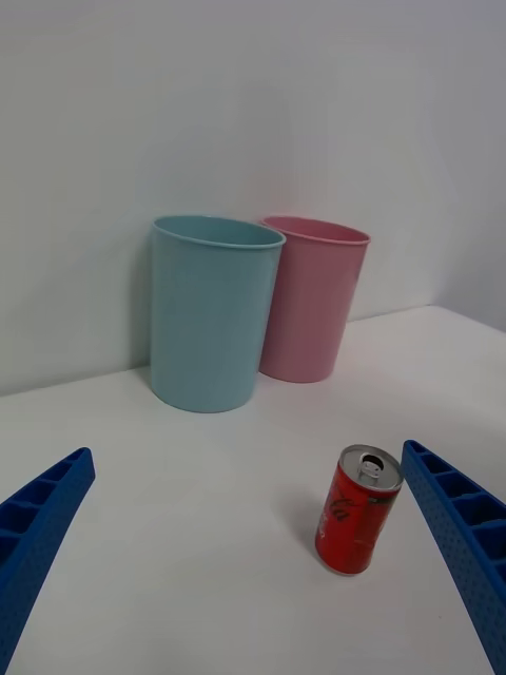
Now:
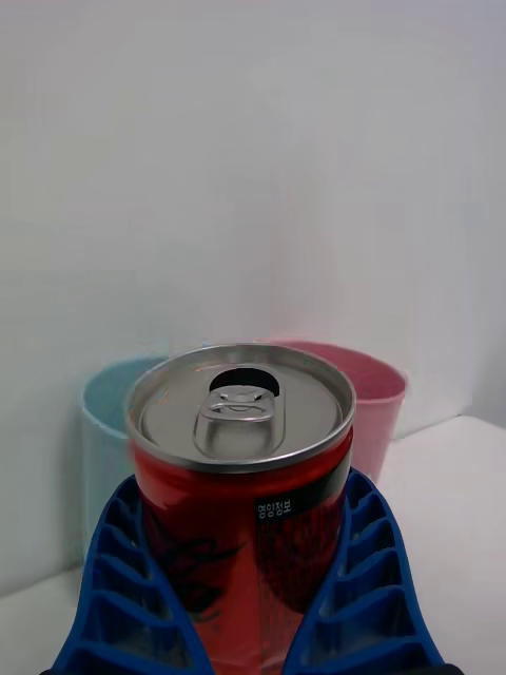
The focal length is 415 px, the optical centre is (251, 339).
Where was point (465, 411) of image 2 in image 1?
[433, 302]
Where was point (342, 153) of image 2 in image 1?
[331, 64]
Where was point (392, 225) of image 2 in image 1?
[371, 127]
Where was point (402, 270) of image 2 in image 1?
[379, 168]
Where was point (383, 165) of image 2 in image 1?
[364, 75]
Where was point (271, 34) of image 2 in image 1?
out of view
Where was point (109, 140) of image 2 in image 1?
[166, 47]
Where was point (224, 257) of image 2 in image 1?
[241, 143]
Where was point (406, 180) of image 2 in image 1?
[384, 90]
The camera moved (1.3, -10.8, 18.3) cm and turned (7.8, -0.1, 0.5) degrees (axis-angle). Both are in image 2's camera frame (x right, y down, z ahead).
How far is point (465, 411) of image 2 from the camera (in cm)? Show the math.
Same point in image 1: (433, 302)
Lens distortion: small
Corrected for the turn = (433, 302) rotated by (-7.8, 0.1, -0.5) degrees = (433, 357)
Parallax in y = 357 - 411 = -54 px
Pixels from centre = 357 - 339 = 18 px
Depth = (focal length * move down - pixels from centre * move ahead) / parallax = (415 * (-10.8) - 18 * 18.3) / (-54) = (-4482 - 329.4) / (-54) = -4811.4 / (-54) = 89.1 cm
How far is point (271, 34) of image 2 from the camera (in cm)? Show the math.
Same point in image 1: out of view, so can't triangulate
Estimated depth ~ 37.1 cm
